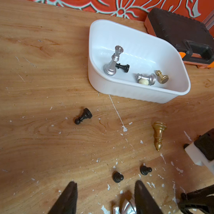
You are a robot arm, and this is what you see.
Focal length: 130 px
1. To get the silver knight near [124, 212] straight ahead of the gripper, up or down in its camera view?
down
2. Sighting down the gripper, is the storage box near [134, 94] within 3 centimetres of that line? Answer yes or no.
No.
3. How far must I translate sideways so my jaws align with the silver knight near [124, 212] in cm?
right by 3.0
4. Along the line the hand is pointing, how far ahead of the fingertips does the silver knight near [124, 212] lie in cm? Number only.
5.1
